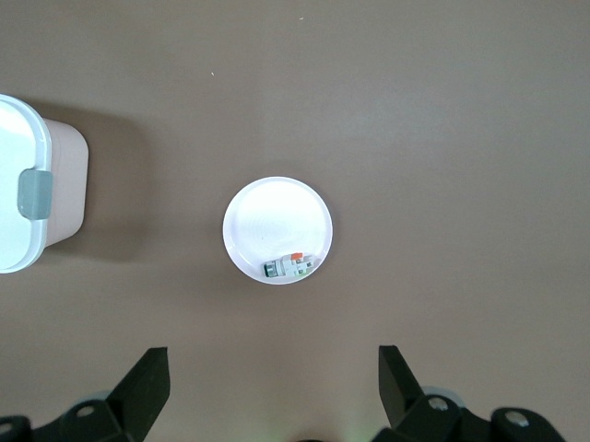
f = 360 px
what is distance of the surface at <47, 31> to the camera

22.7 in

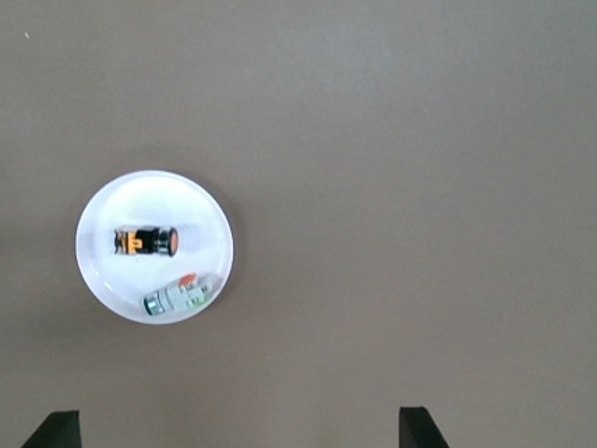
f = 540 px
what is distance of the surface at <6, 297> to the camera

25.4 in

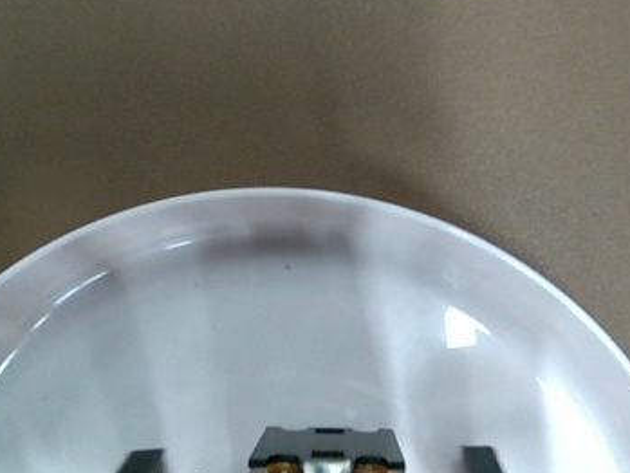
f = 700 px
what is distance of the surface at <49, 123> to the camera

6.2 in

